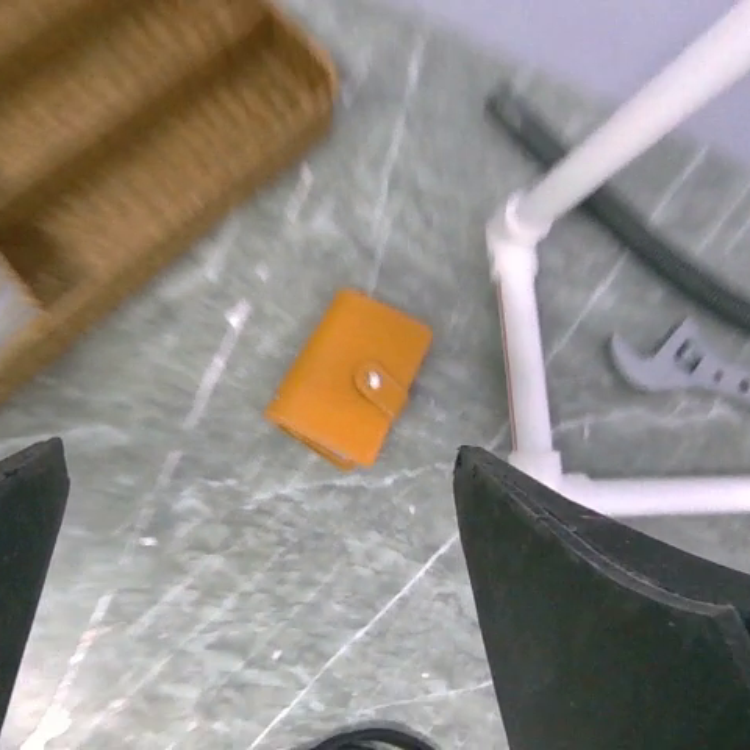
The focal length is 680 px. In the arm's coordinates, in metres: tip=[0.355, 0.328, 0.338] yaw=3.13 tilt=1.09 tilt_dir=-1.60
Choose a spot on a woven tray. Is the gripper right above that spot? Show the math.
Woven tray: pixel (144, 102)
Going straight down, the gripper lands at: (258, 503)
Offset right in the image ≈ -0.080 m
Offset up in the image ≈ 0.264 m
Image right, in the arm's axes = (cos(yaw), sin(yaw)) = (cos(3.13), sin(3.13)) = (-1.000, 0.012)
Image up, in the arm's axes = (-sin(yaw), cos(yaw)) = (-0.012, -1.000)
Move = offset right * image right + offset up * image up = -0.080 * (-1.000, 0.012) + 0.264 * (-0.012, -1.000) = (0.077, -0.265) m
New position = tip + move = (0.355, 0.328) + (0.077, -0.265) = (0.432, 0.063) m
Distance to move = sqrt(0.077^2 + (-0.265)^2) = 0.276 m
Lined up (within 0.02 m)? 0.276 >= 0.02, so no
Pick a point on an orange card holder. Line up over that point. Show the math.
Orange card holder: pixel (341, 397)
Going straight down, the gripper lands at: (258, 503)
Offset right in the image ≈ 0.054 m
Offset up in the image ≈ 0.069 m
Image right, in the arm's axes = (cos(yaw), sin(yaw)) = (cos(3.13), sin(3.13)) = (-1.000, 0.012)
Image up, in the arm's axes = (-sin(yaw), cos(yaw)) = (-0.012, -1.000)
Move = offset right * image right + offset up * image up = 0.054 * (-1.000, 0.012) + 0.069 * (-0.012, -1.000) = (-0.055, -0.068) m
New position = tip + move = (0.355, 0.328) + (-0.055, -0.068) = (0.300, 0.260) m
Distance to move = sqrt((-0.055)^2 + (-0.068)^2) = 0.087 m
Lined up before the move (within 0.02 m)? 0.087 >= 0.02, so no
